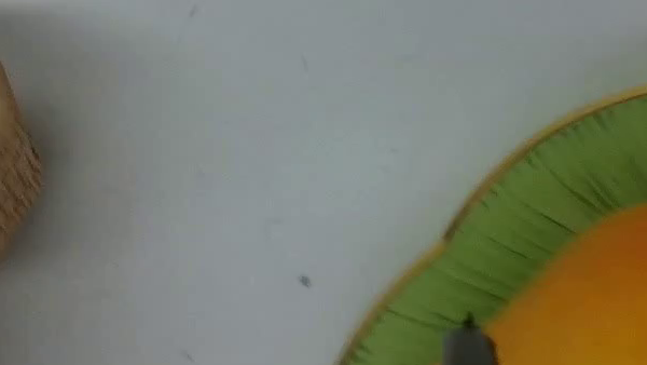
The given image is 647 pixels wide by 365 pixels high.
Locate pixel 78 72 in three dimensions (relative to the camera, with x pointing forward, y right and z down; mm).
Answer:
(411, -102, -46)

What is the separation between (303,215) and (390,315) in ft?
0.238

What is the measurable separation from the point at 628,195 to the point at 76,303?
0.687ft

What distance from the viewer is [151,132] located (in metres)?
0.385

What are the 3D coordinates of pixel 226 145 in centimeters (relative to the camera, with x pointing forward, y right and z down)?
(36.9, -3.6, -1.4)

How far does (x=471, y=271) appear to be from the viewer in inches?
11.08

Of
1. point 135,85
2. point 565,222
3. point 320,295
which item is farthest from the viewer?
point 135,85

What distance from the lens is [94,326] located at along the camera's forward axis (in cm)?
36.6

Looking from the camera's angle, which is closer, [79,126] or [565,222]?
[565,222]

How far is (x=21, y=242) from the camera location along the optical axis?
0.393m

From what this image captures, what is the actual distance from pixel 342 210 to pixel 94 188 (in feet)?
0.357

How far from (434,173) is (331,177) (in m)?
0.038

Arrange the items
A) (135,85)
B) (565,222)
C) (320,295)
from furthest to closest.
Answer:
(135,85)
(320,295)
(565,222)

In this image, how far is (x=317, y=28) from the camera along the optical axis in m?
0.366

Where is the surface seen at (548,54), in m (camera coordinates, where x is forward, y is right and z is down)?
(0.322, 0.075, -0.043)

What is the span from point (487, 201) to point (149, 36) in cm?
18.0

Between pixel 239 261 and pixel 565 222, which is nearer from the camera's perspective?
pixel 565 222

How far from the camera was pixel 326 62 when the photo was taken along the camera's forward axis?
36.0cm

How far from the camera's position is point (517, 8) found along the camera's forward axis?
331 millimetres

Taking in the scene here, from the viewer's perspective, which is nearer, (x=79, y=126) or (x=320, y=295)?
(x=320, y=295)

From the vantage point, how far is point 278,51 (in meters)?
0.371

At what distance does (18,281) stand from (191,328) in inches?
3.22

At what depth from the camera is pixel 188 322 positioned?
13.79 inches
